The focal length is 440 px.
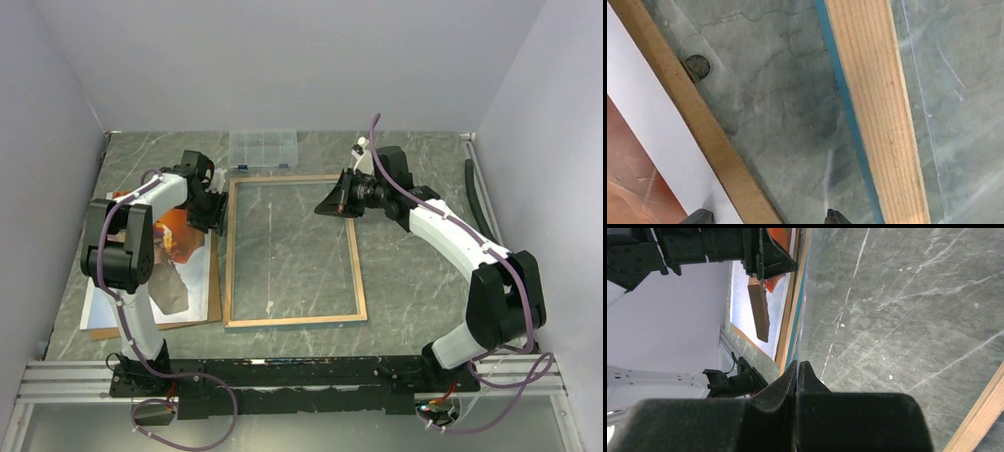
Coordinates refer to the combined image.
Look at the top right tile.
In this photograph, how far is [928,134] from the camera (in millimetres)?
153

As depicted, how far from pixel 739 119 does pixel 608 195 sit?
0.159 ft

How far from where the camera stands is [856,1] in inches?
5.07

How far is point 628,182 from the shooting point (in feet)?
0.44

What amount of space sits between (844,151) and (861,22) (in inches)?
1.72

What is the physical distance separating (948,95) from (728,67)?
72 mm

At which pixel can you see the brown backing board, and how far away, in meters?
(660, 72), 0.122 meters

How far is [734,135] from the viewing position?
14.0 cm

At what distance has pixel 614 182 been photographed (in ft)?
0.43

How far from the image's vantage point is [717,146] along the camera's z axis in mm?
136

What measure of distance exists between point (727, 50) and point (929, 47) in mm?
62

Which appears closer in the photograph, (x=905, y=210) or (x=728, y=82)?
(x=728, y=82)

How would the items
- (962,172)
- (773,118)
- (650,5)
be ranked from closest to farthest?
(650,5) < (773,118) < (962,172)

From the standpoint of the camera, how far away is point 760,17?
12.6 centimetres

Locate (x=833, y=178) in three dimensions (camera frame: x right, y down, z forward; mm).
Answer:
(10, 24, 154)

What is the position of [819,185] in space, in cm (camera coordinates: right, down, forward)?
(0.5, 2.6, 15.4)

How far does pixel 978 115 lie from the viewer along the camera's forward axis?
0.15 m

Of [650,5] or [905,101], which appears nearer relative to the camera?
[650,5]
